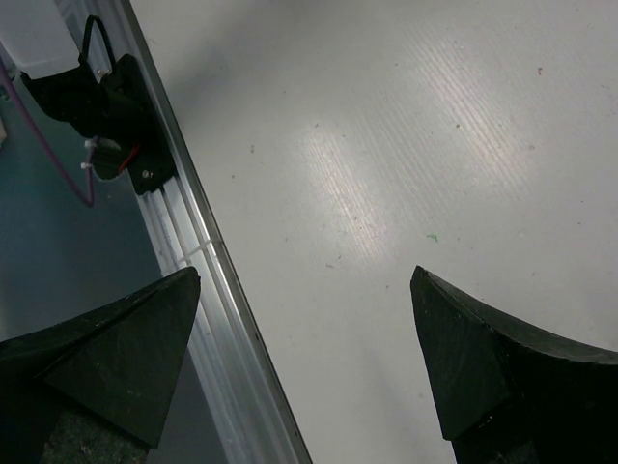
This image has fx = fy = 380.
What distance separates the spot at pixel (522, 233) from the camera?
12 in
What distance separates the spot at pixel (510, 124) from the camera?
13 in
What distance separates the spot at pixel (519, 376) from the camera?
3 in
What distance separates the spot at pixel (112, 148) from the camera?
20 in
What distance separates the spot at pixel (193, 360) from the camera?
18 in
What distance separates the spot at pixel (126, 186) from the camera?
21 in
